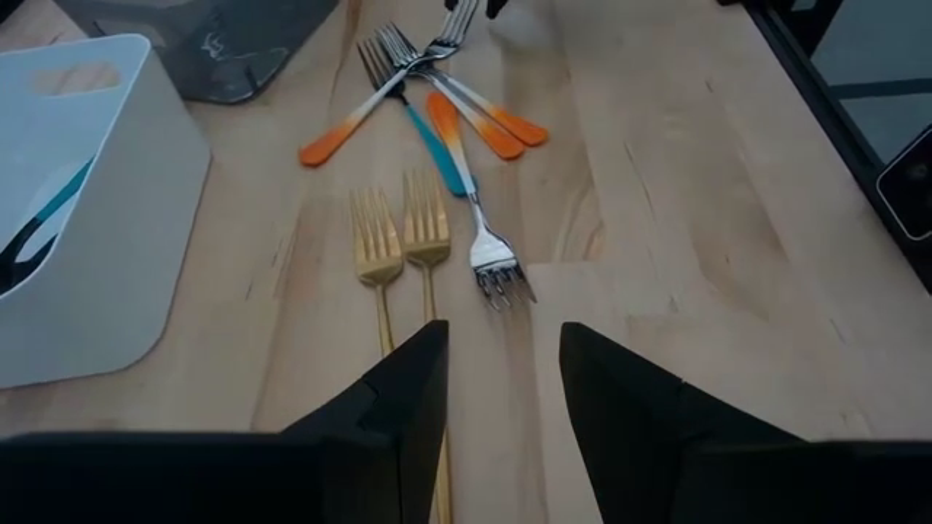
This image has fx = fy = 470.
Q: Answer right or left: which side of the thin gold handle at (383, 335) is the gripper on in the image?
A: right
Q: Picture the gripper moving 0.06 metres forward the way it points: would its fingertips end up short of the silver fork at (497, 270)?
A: Yes
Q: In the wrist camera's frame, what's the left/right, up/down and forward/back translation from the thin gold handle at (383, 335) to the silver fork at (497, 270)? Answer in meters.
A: 0.060 right, 0.034 up, 0.014 forward
